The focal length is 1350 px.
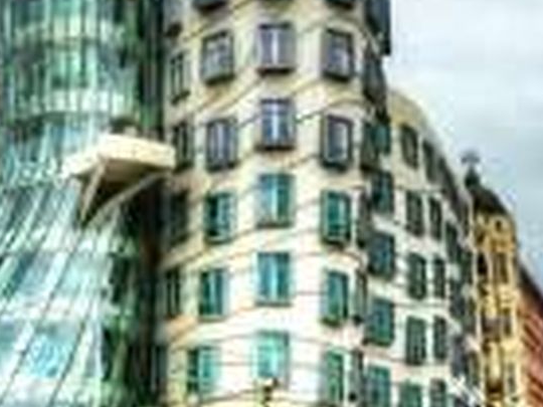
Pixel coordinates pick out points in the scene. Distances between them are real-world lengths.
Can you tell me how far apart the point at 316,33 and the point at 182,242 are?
1032 centimetres

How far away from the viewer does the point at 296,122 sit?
5517 cm

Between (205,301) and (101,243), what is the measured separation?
4.84m

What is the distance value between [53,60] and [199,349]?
1449 centimetres

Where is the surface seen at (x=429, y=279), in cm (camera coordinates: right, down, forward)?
(799, 387, 6893)

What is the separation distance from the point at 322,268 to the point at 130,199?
8831 mm

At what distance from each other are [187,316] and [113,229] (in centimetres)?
466

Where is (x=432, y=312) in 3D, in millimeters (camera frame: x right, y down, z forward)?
(8085, 5457, 68421)

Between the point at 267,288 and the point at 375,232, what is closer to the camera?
the point at 267,288

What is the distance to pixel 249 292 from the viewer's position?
175 feet

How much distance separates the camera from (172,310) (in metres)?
56.0

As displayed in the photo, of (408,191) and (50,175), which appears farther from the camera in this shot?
(408,191)

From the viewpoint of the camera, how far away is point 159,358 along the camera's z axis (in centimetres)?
5601

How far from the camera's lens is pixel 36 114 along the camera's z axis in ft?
191

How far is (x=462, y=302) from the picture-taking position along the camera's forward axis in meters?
78.4

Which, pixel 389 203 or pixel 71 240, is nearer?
pixel 71 240

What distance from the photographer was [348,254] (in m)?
55.1

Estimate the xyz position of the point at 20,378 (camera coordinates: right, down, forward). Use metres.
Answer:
(-9.04, 6.32, 48.16)

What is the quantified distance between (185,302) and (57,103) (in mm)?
10535

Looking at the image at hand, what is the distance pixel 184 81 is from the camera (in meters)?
58.5

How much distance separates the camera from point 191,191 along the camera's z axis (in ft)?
186
